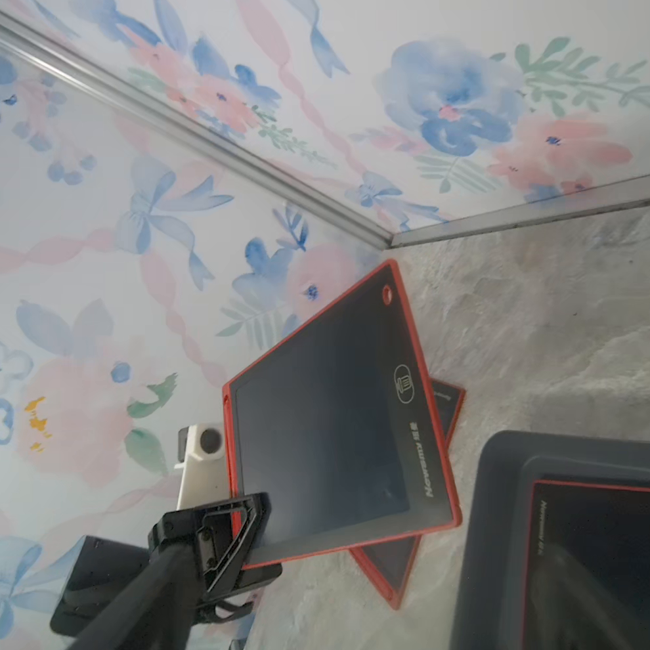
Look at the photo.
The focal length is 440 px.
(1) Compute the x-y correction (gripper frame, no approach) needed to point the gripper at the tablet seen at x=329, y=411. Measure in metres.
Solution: Left 0.030 m, then down 0.099 m
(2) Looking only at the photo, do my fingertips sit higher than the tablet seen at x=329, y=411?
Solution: No
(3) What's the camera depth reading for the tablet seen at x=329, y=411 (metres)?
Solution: Around 0.302 m
